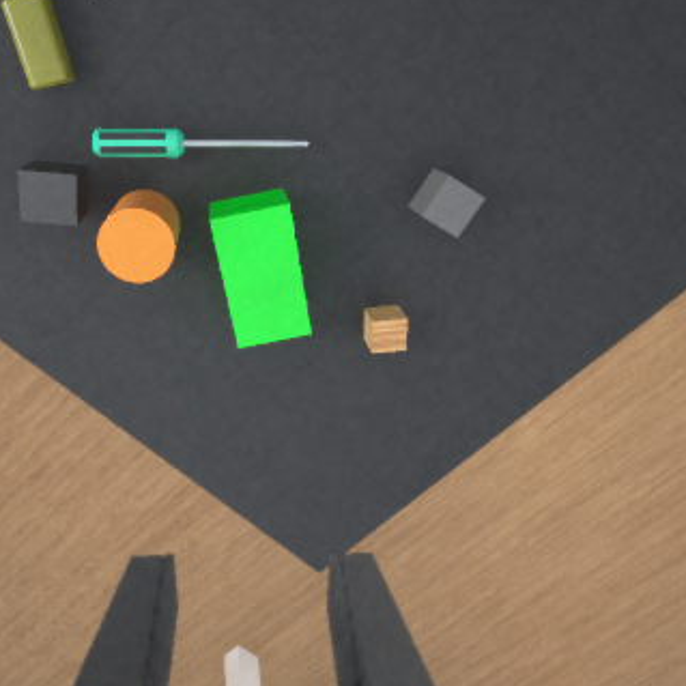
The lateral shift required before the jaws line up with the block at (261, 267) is 0.3 inches to the right.
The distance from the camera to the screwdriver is 14.1 inches.
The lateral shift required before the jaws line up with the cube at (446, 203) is 4.8 inches to the right.
